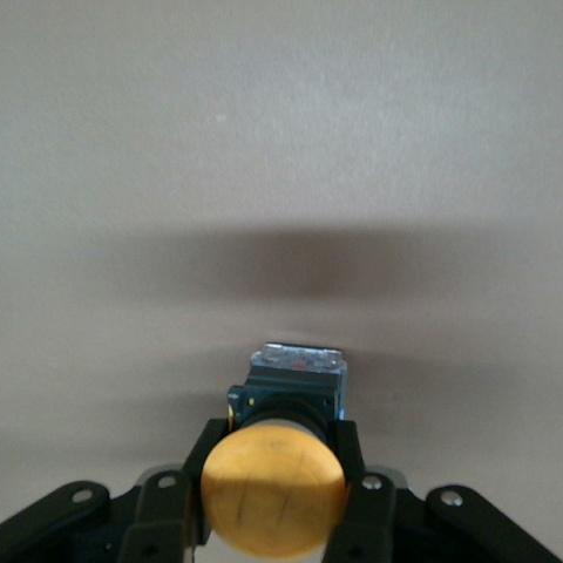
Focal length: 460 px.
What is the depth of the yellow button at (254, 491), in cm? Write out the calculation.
Actual size ≈ 3.8 cm
Edge pixels: (202, 491), (345, 491)
Size in the image = 345 - 202 = 143 px
Distance from the camera = focal length · actual size / size in the image = 460 · 3.8 / 143 = 12.2 cm
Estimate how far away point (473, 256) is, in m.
0.181
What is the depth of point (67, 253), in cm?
18.9
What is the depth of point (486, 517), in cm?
10.2
